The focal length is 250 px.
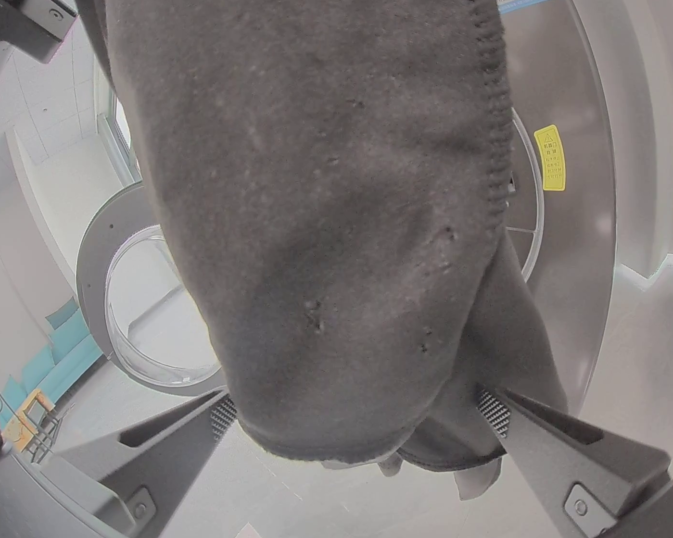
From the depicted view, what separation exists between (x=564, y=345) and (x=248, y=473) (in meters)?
0.768

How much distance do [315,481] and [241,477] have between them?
0.796 feet

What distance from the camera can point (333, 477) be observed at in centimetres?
46.0

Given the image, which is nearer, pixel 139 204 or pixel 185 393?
pixel 139 204

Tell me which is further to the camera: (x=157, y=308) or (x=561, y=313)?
(x=157, y=308)

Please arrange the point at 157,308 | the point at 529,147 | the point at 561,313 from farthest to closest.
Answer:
the point at 157,308
the point at 561,313
the point at 529,147

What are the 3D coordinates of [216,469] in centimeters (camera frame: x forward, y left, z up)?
(59.3, 37.2, -60.0)

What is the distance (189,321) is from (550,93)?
1.954 feet

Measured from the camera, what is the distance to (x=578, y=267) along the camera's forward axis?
0.176m

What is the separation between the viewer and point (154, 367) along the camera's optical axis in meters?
0.420

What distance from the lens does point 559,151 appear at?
0.139m

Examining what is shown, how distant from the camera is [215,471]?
1.933 ft

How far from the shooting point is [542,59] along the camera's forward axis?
0.353 feet

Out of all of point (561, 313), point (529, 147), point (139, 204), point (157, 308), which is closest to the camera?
point (529, 147)

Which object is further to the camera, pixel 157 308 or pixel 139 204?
pixel 157 308

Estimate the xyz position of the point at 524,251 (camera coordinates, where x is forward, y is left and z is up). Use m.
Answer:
(0.211, -0.189, 0.017)

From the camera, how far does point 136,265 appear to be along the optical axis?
0.385 m

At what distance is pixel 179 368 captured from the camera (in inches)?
17.81

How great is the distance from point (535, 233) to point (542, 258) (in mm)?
28

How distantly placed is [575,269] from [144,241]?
610mm

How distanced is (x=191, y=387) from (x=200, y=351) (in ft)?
0.243

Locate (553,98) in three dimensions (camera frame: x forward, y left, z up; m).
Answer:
(0.120, -0.159, 0.127)

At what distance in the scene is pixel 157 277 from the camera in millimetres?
403
